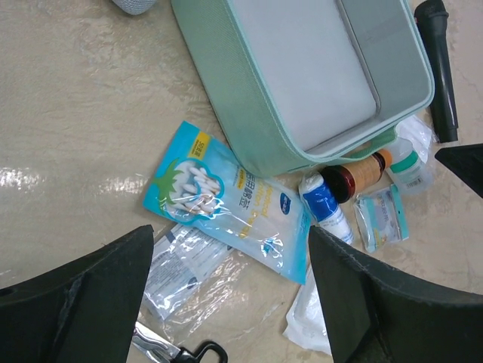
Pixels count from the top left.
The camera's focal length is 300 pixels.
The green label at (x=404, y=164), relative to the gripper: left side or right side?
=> Right
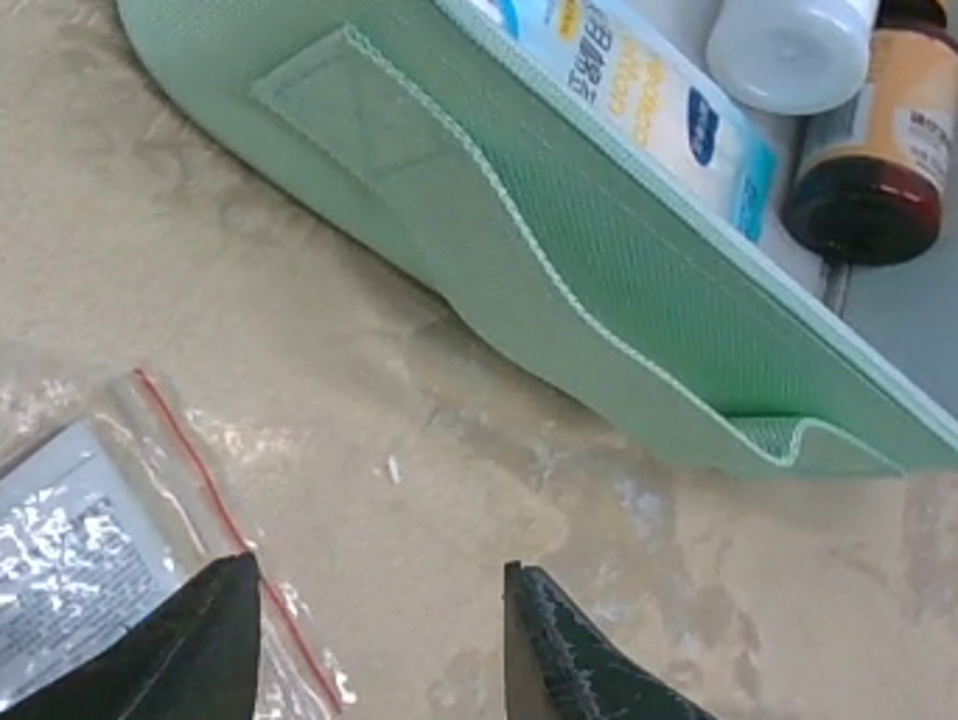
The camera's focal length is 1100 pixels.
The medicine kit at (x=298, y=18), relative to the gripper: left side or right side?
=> Left
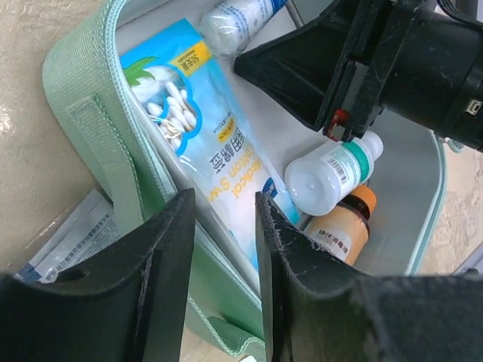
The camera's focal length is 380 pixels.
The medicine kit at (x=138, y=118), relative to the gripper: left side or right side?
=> Left
